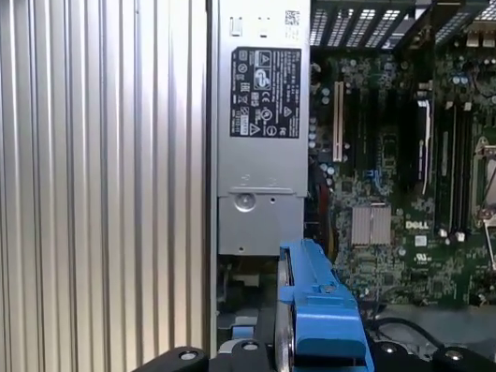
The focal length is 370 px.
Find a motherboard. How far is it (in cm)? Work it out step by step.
Position in the image: (451, 173)
Endpoints: (444, 50), (444, 305)
Apparent span = 305 - 50 = 255 px
Real span ≈ 28.6 cm
Depth = focal length × real span / apparent span = 370 × 28.6 / 255 = 41.5 cm
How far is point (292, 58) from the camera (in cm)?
26.3
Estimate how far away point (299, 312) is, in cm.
11.1
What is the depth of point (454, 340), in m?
0.435
